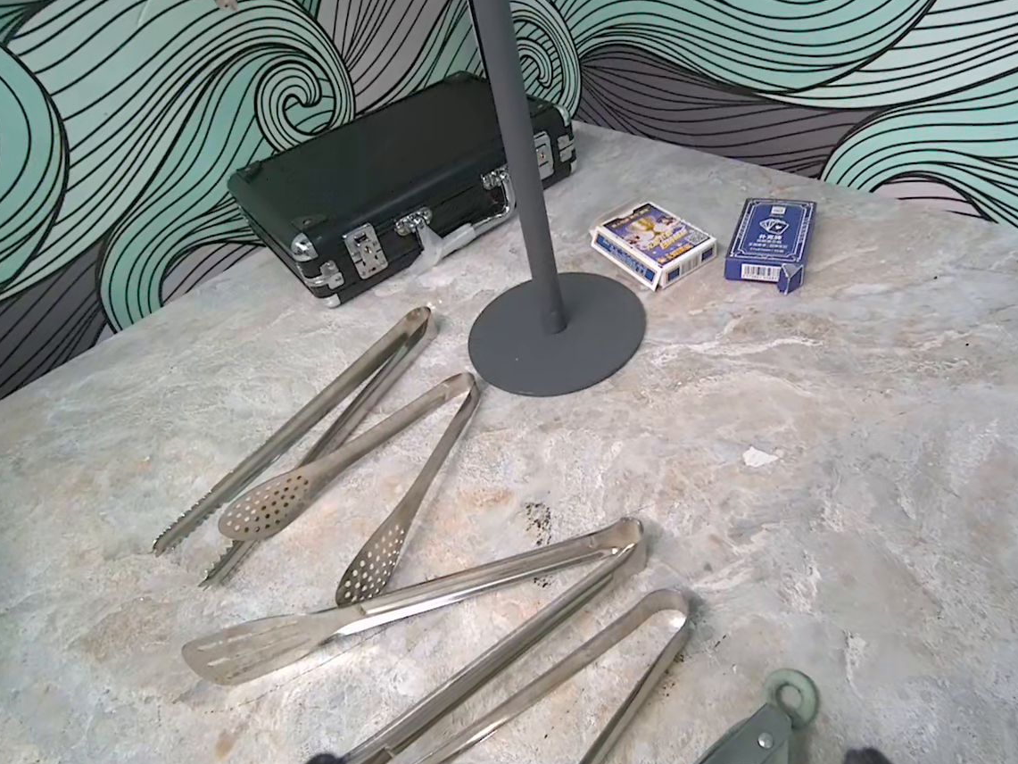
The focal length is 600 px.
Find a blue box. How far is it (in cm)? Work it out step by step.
Pixel: (771, 240)
Edges: (733, 235), (807, 249)
Size in the image = √((807 − 733)² + (249 − 235)²) = 75 px
Physical size ≈ 6.2 cm
Depth = focal length × physical size / size in the image = 600 × 6.2 / 75 = 49.6 cm
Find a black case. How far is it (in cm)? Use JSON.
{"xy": [336, 199], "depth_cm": 54.8}
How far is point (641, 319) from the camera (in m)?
0.49
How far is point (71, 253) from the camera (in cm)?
57.3
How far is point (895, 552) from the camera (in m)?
0.33
